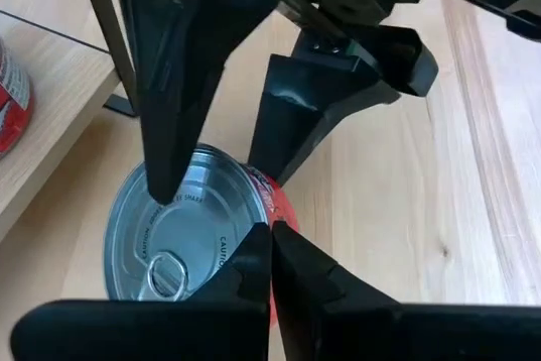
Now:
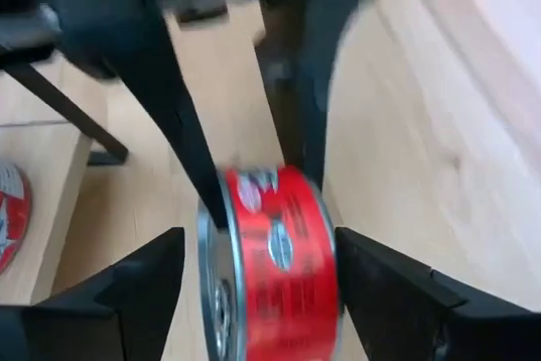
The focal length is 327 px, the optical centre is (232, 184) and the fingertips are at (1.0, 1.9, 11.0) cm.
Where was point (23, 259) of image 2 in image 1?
[0, 175]
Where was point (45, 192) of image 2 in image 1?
[51, 113]
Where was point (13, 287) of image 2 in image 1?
out of view
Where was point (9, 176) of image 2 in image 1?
[20, 80]
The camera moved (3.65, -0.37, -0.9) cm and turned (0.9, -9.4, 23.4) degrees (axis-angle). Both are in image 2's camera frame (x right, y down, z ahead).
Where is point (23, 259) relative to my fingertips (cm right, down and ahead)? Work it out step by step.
In image 1: (0, 175)
Lens distortion: small
With the camera's turn undone = (0, 175) rotated by (-0.9, 9.4, -23.4) degrees = (86, 255)
Disparity in x = 86 − 23 = 63 px
Pixels from centre = 86 − 232 = -146 px
Depth = (focal length × move right − pixels from centre × move ahead) / disparity = (327 × 3.65 − (-146) × (-0.9)) / 63 = (1193.55 − 131.4) / 63 = 1062.15 / 63 = 16.9 cm
Right of the camera ≈ -11.0 cm
Down from the camera ≈ 3.9 cm
Offset = (right, down, depth) − fingertips = (-11.0, 3.9, 16.9) − (1.0, 1.9, 11.0) = (-12.0, 2.0, 5.9) cm
If I closed now, would that point be between the fingertips? no
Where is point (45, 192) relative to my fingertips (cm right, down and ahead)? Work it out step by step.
In image 1: (51, 113)
Lens distortion: small
With the camera's turn undone = (51, 113) rotated by (-0.9, 9.4, -23.4) degrees = (104, 185)
Disparity in x = 104 − 45 = 59 px
Pixels from centre = 104 − 232 = -128 px
Depth = (focal length × move right − pixels from centre × move ahead) / disparity = (327 × 3.65 − (-128) × (-0.9)) / 59 = (1193.55 − 115.2) / 59 = 1078.35 / 59 = 18.3 cm
Right of the camera = (x − centre x) × depth / focal length = (45 − 232) × 18.3 / 327 = -10.5 cm
Down from the camera = (y − centre y) × depth / focal length = (192 − 184) × 18.3 / 327 = 0.4 cm
Offset = (right, down, depth) − fingertips = (-10.5, 0.4, 18.3) − (1.0, 1.9, 11.0) = (-11.5, -1.5, 7.3) cm
If I closed now, would that point be between the fingertips? no
